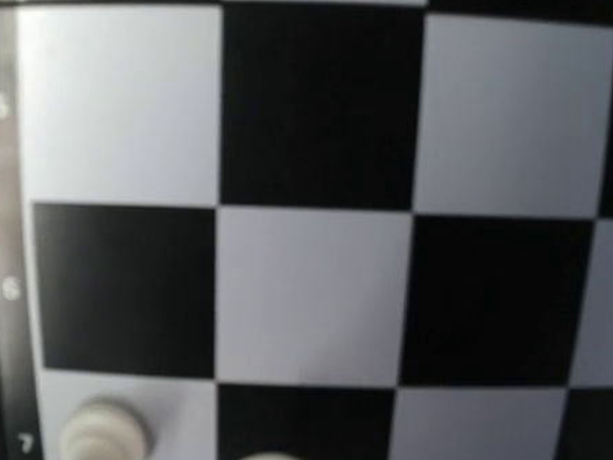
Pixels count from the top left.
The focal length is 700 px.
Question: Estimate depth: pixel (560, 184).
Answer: 11.2 centimeters

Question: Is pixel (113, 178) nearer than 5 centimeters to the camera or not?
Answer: No

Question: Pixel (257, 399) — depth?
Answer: 12.1 centimeters

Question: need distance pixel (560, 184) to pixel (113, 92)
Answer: 7.4 centimeters

